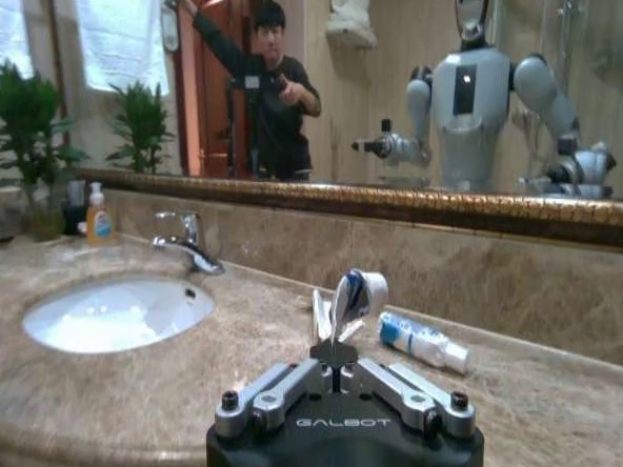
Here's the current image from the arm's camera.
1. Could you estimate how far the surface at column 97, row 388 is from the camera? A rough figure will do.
479 mm
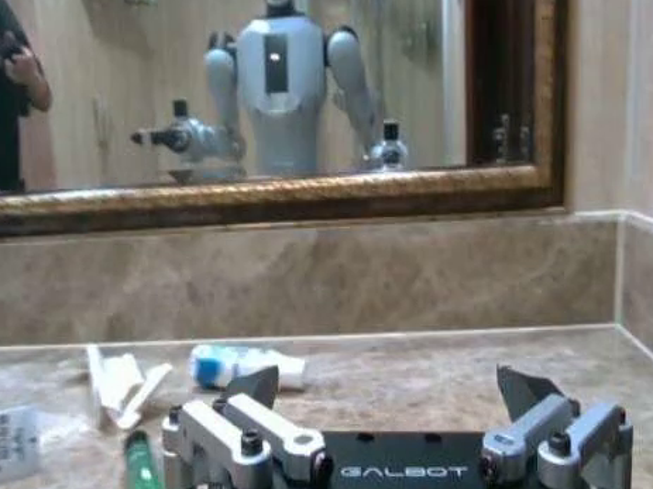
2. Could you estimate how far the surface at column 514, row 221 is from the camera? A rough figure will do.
604 mm
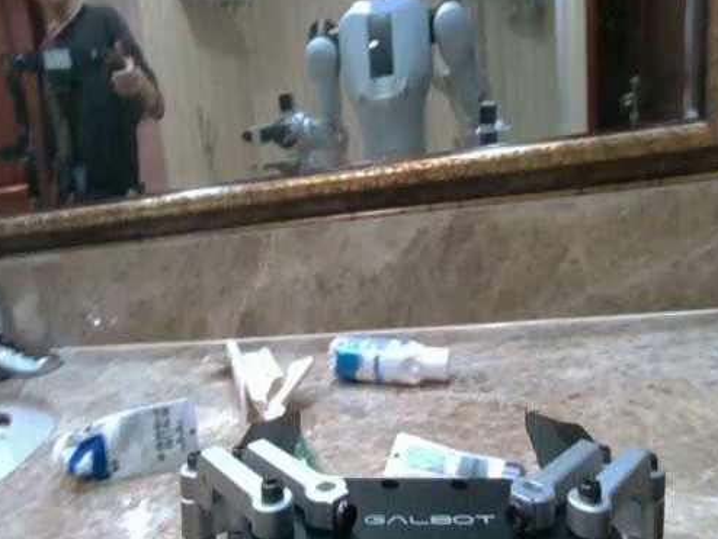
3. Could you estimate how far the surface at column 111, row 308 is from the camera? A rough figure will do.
781 mm
